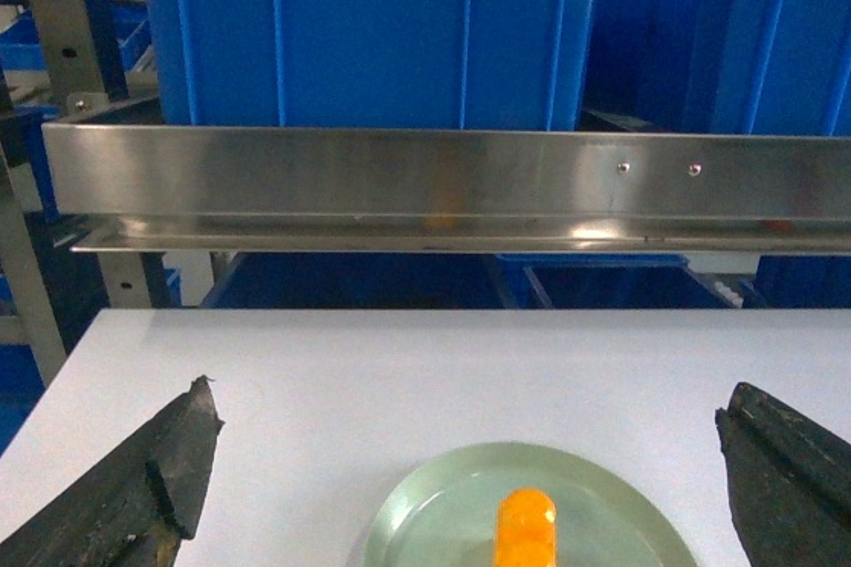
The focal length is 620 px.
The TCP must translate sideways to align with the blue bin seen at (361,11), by 1.6 inches left.
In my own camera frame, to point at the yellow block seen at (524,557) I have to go down.
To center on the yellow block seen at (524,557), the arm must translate right.
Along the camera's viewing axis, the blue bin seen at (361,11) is 17.1 inches out.
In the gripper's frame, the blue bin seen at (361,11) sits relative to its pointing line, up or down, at 0.3 inches up.
